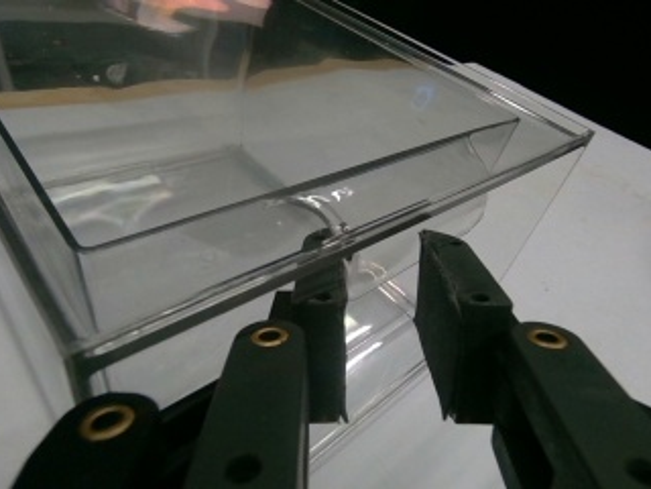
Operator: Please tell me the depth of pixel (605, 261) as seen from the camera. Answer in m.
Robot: 0.295
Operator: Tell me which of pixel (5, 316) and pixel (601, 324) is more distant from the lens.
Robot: pixel (601, 324)
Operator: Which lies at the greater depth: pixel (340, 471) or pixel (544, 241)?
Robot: pixel (544, 241)
